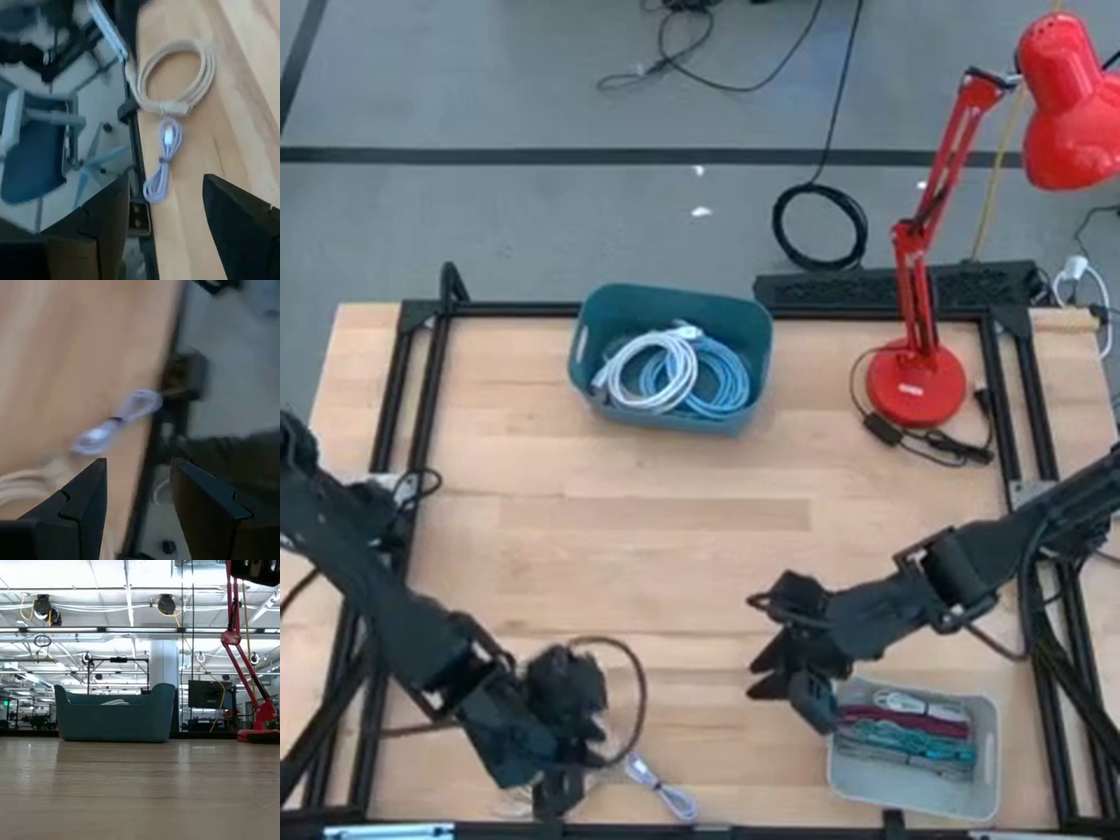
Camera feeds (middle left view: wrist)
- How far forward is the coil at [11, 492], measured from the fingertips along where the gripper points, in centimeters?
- 7.1 cm forward.
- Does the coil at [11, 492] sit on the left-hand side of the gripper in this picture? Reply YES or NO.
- YES
